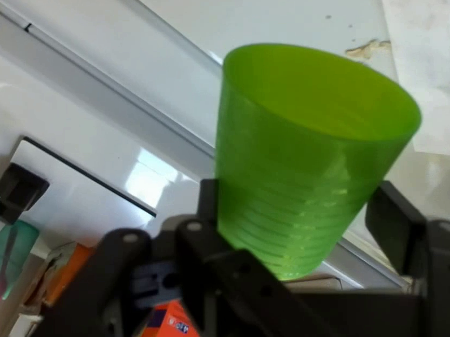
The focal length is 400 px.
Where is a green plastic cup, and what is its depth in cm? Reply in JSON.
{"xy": [307, 177], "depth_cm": 12.7}
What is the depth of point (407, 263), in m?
0.132
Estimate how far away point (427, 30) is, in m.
0.227
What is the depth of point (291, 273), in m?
0.165
